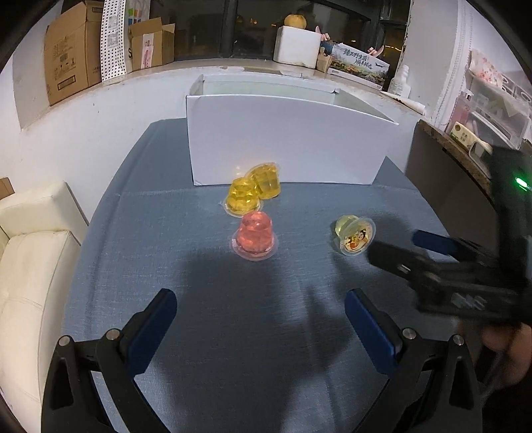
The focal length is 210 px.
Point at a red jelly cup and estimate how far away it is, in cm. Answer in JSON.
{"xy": [254, 235], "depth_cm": 18.6}
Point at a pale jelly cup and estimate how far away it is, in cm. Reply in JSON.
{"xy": [354, 235], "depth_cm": 19.9}
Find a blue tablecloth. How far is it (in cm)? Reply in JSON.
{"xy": [166, 266], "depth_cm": 17.7}
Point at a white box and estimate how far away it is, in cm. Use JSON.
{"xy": [286, 143], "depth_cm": 22.9}
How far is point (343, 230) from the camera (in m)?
0.199
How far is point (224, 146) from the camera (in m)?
0.219
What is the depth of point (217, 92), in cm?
32.2
